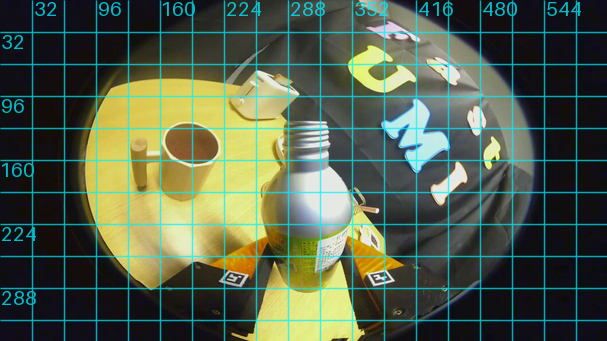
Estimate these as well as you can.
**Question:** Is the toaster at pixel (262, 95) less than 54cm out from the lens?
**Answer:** Yep

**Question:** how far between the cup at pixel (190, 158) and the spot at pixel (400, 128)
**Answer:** 81cm

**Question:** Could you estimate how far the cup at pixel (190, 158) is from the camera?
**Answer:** 21cm

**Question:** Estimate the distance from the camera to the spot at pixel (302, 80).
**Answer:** 70cm

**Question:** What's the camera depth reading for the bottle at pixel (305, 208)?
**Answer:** 8cm

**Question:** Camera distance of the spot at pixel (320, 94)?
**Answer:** 70cm

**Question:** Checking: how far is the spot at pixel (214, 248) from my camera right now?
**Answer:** 18cm

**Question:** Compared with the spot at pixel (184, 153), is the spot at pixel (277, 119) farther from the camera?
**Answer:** Yep

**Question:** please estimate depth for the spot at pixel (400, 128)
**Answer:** 62cm

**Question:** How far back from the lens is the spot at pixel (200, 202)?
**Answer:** 21cm

